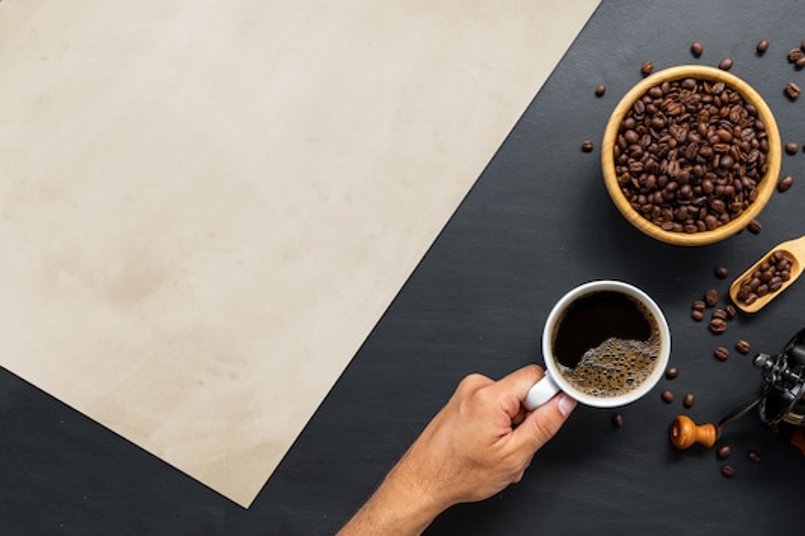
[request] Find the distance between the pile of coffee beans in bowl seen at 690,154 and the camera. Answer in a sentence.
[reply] From the viewpoint of this photo, the pile of coffee beans in bowl seen at 690,154 is 0.85 meters away.
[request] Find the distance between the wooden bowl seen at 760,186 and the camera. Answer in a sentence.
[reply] From the viewpoint of this photo, the wooden bowl seen at 760,186 is 0.86 meters away.
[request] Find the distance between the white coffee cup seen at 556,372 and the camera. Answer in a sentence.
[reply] From the viewpoint of this photo, the white coffee cup seen at 556,372 is 0.81 meters away.
